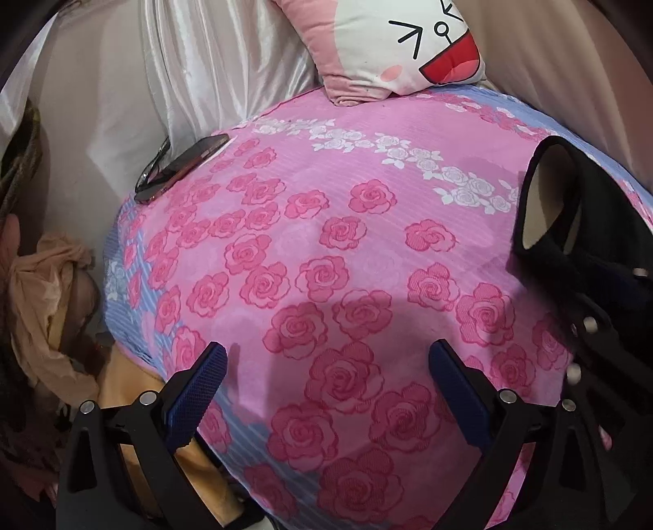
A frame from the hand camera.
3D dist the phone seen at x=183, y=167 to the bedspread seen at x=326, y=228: 245 millimeters
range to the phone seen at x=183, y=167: 274 millimeters
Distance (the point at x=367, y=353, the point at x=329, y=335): 21 millimeters
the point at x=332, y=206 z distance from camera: 178 millimeters
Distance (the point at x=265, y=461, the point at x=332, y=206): 164 millimeters
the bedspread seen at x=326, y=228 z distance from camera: 166 millimeters
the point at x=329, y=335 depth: 121 millimeters
